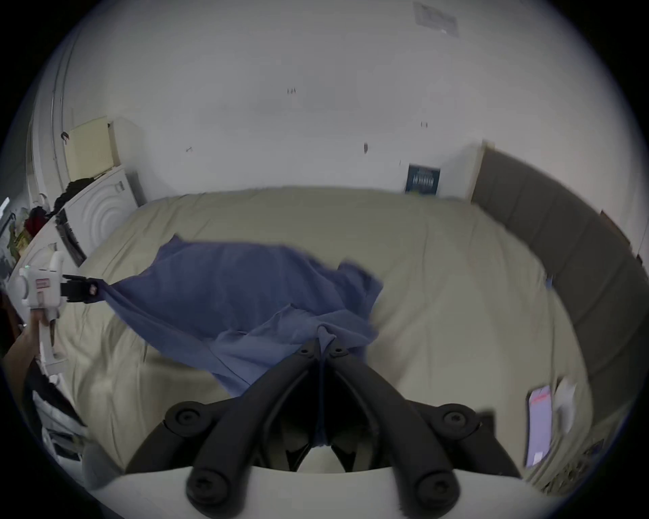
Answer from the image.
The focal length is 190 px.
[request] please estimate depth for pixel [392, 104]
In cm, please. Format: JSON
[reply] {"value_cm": 63.8}
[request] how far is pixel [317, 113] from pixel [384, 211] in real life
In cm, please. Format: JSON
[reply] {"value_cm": 55.5}
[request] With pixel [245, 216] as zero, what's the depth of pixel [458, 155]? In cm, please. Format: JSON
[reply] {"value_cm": 10.0}
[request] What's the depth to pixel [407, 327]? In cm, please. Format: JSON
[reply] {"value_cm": 29.9}
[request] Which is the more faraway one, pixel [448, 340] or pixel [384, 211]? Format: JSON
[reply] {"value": "pixel [384, 211]"}
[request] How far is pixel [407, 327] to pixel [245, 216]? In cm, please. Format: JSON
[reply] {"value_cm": 59.7}
